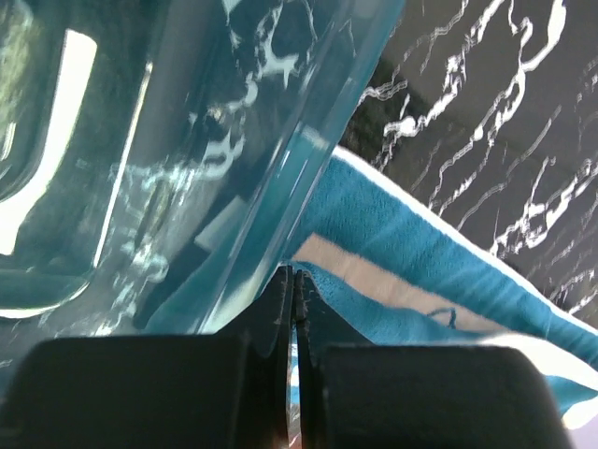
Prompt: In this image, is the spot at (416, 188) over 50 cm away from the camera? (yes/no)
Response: No

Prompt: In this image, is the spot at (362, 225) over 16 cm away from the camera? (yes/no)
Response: Yes

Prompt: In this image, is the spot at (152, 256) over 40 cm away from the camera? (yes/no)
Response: No

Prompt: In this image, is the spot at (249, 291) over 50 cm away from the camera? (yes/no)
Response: No

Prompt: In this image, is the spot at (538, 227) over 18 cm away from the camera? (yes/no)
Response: Yes

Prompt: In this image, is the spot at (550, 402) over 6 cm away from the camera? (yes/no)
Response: No

